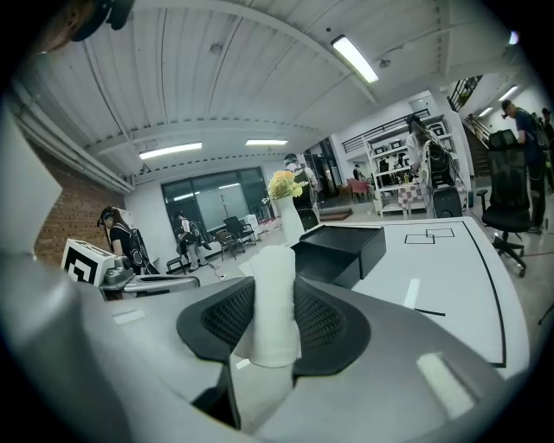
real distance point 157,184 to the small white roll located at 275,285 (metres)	4.74
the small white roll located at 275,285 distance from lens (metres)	0.09
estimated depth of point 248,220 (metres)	3.89
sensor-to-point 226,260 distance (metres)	3.02
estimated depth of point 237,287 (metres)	0.08
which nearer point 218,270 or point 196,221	point 218,270
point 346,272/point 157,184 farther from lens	point 157,184
